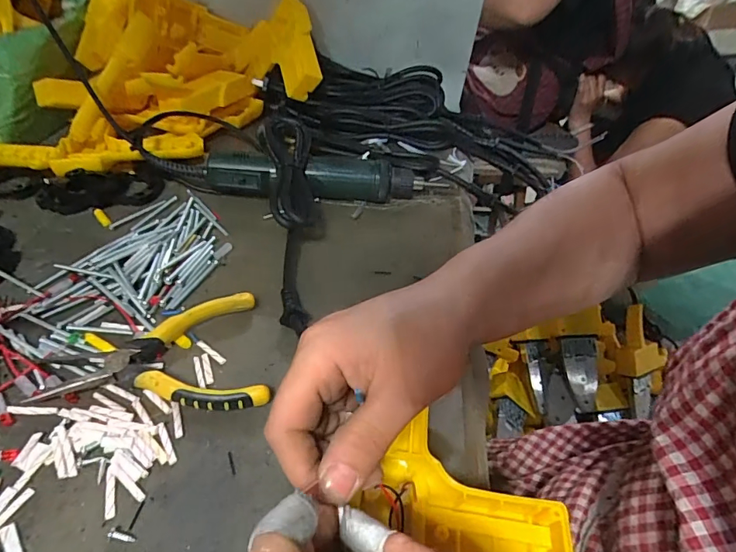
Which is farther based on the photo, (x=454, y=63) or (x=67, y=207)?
(x=454, y=63)

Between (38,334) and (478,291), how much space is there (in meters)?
0.309

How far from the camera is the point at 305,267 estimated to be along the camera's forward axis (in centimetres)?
39.3

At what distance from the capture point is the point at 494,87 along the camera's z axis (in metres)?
1.057

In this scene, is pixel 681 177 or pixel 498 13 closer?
pixel 681 177

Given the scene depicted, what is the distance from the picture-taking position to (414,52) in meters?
0.617

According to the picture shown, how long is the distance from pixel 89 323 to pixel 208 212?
16.2 centimetres

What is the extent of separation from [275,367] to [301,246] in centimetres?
13.9

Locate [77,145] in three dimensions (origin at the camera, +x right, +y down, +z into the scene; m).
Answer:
(-0.331, -0.148, 0.489)

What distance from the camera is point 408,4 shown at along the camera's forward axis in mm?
581

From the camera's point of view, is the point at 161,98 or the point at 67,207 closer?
the point at 67,207

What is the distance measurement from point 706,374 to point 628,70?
3.652 feet

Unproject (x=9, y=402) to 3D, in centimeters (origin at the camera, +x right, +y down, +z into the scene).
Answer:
(-23.2, 8.2, 26.5)

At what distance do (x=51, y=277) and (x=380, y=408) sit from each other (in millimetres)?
322

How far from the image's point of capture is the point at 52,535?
21.2cm

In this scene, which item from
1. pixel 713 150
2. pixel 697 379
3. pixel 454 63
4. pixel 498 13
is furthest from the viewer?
pixel 498 13

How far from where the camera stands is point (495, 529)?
23.2 cm

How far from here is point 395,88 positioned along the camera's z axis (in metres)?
0.595

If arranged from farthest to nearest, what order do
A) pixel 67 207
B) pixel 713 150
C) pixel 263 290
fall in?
1. pixel 67 207
2. pixel 263 290
3. pixel 713 150

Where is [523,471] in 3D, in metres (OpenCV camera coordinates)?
(0.133, 0.171, 0.391)

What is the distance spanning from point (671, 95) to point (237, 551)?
1.326 m

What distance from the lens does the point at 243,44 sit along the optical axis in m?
0.611

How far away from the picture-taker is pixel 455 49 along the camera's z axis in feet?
1.980
